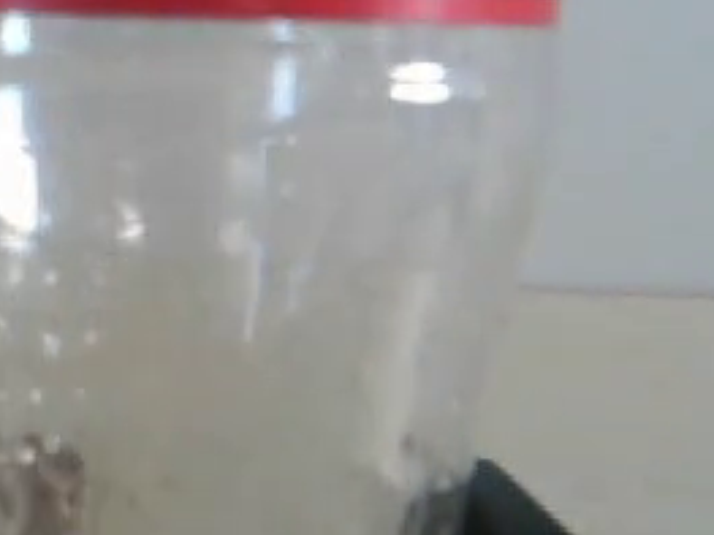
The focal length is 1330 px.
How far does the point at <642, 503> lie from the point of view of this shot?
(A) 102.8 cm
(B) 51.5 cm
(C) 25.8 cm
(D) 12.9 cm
B

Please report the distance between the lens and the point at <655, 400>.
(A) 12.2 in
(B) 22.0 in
B

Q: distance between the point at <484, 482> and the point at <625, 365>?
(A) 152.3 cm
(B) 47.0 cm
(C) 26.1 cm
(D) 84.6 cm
B

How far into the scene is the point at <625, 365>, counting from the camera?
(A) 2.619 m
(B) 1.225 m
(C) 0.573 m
C

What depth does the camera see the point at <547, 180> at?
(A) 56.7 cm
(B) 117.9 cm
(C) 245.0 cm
A

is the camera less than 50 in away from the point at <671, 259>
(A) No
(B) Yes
B

